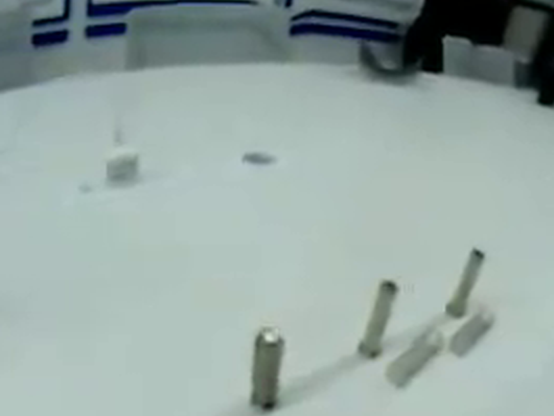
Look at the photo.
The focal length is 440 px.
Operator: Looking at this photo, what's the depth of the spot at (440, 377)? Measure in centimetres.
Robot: 26.5
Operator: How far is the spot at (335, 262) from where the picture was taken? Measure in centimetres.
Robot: 37.3
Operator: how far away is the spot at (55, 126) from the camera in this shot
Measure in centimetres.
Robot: 62.1
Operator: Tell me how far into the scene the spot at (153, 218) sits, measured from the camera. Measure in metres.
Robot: 0.410
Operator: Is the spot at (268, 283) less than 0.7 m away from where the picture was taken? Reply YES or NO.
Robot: YES.
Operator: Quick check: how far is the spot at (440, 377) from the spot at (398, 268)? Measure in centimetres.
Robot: 12.2
